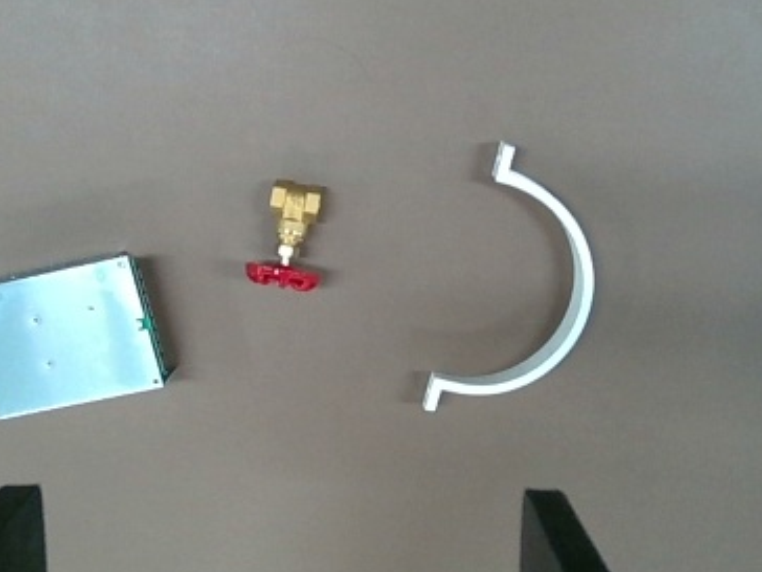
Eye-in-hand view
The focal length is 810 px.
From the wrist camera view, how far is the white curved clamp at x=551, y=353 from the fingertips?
445 millimeters
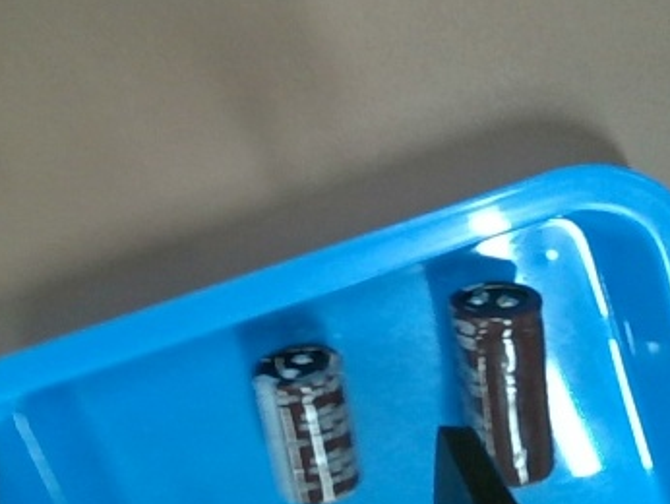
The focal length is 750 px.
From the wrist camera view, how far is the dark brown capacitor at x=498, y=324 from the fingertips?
111 millimeters
